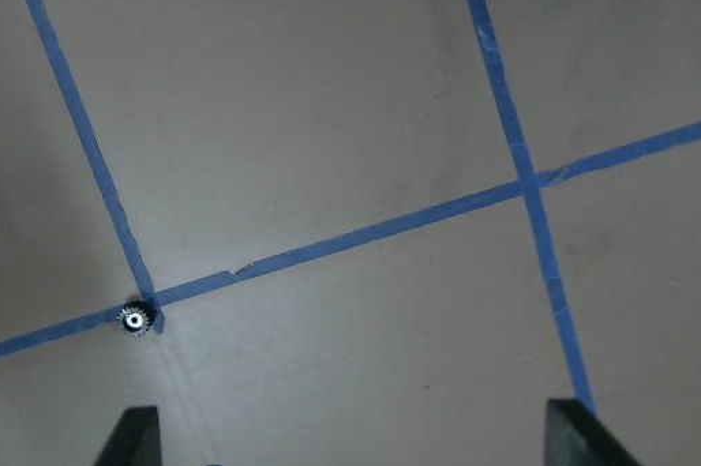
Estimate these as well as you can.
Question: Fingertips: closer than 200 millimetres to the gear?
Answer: No.

